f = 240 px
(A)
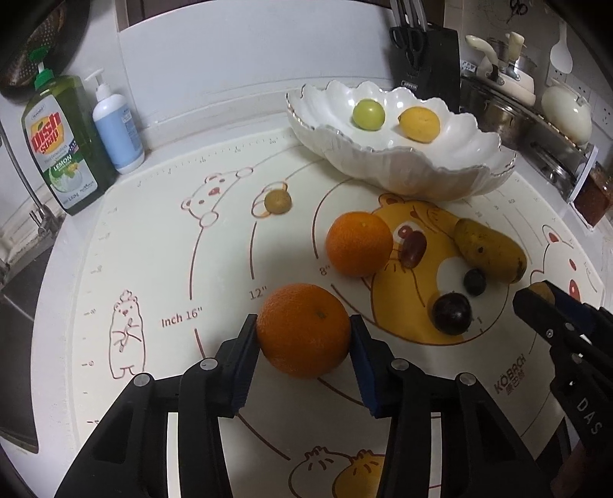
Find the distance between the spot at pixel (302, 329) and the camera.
roughly 9.3 centimetres

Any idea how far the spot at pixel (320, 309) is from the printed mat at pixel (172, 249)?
roughly 15.4 centimetres

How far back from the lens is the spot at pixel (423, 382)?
roughly 6.2 centimetres

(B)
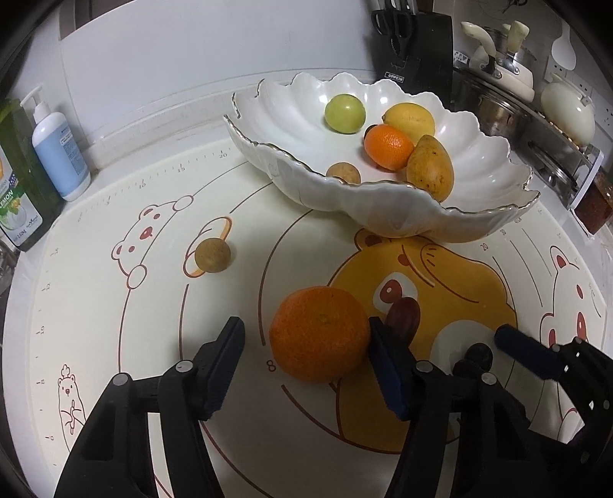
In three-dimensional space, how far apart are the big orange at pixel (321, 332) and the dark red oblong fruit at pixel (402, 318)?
roughly 5.0 centimetres

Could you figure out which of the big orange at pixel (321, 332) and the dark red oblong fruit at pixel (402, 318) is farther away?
the dark red oblong fruit

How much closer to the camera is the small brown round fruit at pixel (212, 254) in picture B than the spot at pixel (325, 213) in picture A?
7.1 centimetres

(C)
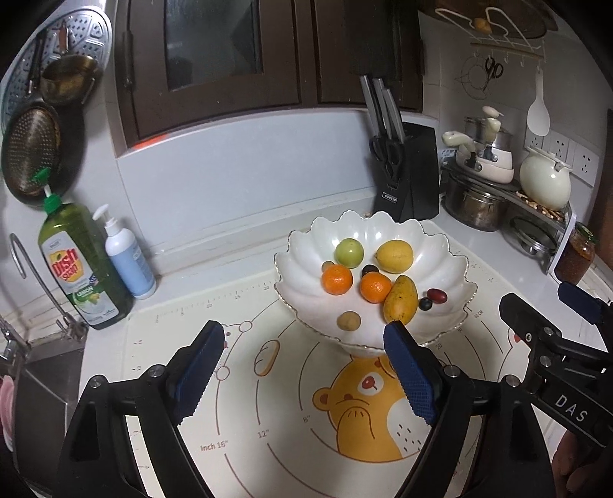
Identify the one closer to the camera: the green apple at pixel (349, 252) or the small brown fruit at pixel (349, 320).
the small brown fruit

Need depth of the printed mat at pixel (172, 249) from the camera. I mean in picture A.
roughly 18.6 centimetres

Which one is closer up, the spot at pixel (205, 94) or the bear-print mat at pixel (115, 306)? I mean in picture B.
the bear-print mat at pixel (115, 306)

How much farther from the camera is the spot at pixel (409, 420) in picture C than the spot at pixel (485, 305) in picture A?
5.1 centimetres

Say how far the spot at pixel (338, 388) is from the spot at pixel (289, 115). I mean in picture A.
roughly 23.1 centimetres

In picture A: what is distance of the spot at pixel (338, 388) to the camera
roughly 12.2 centimetres

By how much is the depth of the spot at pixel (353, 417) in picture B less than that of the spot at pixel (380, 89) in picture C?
21.4 centimetres

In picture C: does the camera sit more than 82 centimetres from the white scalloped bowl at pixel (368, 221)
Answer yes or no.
no

